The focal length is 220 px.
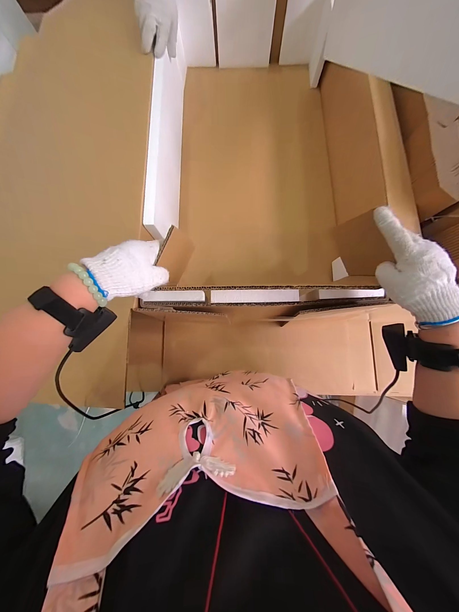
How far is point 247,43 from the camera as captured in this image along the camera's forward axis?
68.2 centimetres

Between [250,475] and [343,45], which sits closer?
[250,475]

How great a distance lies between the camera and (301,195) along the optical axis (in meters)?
0.64

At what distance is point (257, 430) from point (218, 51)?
1.05 metres

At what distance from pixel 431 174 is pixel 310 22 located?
0.56 meters

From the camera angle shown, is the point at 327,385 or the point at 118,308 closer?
the point at 118,308

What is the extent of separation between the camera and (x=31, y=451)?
1.24 meters

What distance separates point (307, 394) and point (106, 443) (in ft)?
0.79

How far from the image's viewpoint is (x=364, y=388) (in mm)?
555

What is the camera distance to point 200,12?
620 millimetres

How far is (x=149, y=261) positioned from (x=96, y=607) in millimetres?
305

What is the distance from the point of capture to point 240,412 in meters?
0.24

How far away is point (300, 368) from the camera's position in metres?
0.57

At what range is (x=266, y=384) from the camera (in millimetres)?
291

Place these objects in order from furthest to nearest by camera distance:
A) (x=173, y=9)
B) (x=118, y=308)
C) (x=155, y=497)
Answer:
(x=173, y=9), (x=118, y=308), (x=155, y=497)

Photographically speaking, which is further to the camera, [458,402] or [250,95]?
[250,95]

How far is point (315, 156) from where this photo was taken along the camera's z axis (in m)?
0.66

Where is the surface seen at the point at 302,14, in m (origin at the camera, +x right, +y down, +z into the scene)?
(0.207, -0.831, 0.627)

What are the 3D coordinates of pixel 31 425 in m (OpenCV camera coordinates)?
(-1.143, 0.690, 1.271)

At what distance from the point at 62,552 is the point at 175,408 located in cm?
12.7

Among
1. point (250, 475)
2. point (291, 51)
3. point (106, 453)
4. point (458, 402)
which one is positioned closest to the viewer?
point (250, 475)

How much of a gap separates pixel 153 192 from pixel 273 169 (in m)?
0.40

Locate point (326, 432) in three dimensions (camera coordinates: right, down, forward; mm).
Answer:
(102, 134, 232)
